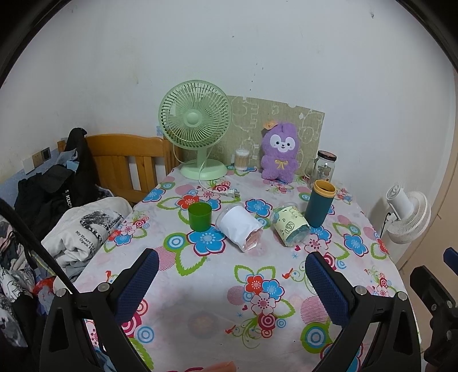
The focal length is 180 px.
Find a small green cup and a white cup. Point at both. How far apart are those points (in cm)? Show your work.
Small green cup: pixel (199, 216), depth ≈ 35.2 cm
White cup: pixel (240, 227), depth ≈ 31.6 cm
Gap in the image plane ≈ 8.2 cm
Depth gap = 35.2 - 31.6 = 3.6 cm
Straight-line distance = sqrt(gap in the image plane^2 + depth gap^2) = sqrt(8.2^2 + 3.6^2) = 9.0 cm
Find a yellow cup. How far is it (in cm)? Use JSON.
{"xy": [290, 227], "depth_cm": 32.9}
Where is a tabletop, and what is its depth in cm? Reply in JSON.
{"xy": [215, 309], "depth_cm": 22.9}
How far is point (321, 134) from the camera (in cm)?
60.4
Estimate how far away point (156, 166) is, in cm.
75.8
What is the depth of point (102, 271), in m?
0.247
